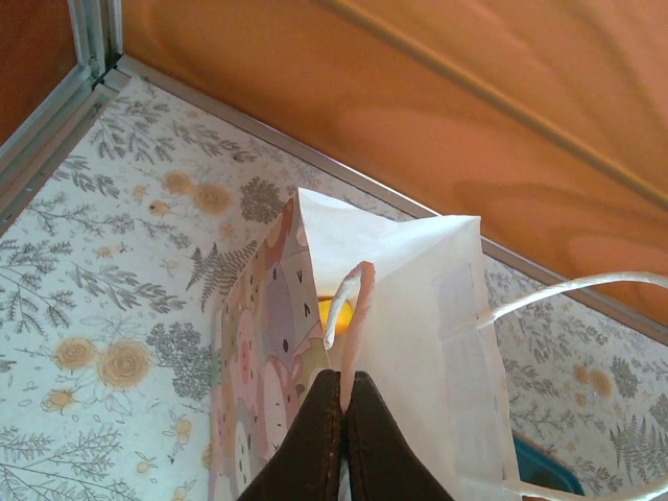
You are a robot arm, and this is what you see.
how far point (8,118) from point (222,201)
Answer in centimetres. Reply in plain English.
A string stretched from point (8,118) to point (222,201) would measure 23.5 cm.
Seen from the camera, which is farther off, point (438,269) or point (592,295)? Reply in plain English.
Between point (438,269) and point (592,295), the more distant from the lens is point (592,295).
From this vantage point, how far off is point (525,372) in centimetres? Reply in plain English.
Point (525,372) appears at a camera distance of 54.6 cm.
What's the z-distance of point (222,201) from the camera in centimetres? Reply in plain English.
The distance between the lens and point (222,201) is 46.6 cm.
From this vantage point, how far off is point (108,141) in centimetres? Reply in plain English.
The photo places point (108,141) at a depth of 43.8 cm.
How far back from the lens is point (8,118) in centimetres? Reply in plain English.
The estimated depth of point (8,118) from the camera is 42.5 cm.
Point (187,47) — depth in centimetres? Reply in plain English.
The z-distance from the camera to point (187,47) is 48.7 cm.
